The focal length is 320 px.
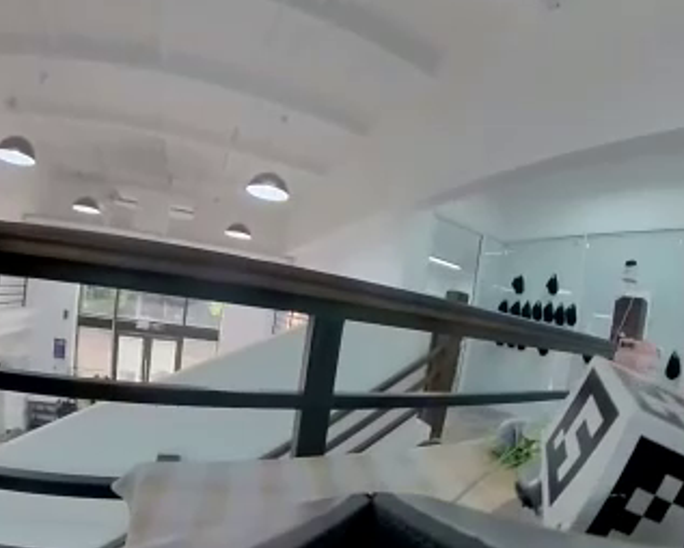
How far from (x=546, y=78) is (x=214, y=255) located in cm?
268.2

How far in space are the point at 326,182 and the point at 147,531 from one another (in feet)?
20.442

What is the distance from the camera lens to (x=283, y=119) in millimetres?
4723

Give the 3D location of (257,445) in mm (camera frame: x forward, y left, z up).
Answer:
(1947, 584, -1122)

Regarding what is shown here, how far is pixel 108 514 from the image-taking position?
1.388 metres

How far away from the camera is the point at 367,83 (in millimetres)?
3880

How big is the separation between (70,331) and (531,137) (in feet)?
30.648

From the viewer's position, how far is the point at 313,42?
3.319 meters

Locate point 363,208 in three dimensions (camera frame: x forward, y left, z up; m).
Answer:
(4.450, -0.284, 0.899)

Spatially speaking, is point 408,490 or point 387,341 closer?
point 408,490

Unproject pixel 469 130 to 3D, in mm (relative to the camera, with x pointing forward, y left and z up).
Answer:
(2761, -1108, 1324)

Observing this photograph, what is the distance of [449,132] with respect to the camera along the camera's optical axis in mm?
3016

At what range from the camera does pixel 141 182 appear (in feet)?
20.222

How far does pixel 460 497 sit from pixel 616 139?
212.8 cm

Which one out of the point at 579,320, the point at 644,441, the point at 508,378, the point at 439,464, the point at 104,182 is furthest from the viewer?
the point at 104,182

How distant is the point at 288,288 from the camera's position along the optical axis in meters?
0.543

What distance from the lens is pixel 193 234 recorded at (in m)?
6.552

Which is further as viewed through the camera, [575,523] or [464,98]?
[464,98]

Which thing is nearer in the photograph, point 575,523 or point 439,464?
point 575,523

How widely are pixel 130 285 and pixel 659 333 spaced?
13.632 feet

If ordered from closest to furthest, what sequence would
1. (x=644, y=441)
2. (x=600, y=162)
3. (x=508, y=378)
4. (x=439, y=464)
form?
(x=644, y=441) < (x=439, y=464) < (x=600, y=162) < (x=508, y=378)

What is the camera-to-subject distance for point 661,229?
268.0 centimetres

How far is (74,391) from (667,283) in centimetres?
435.8
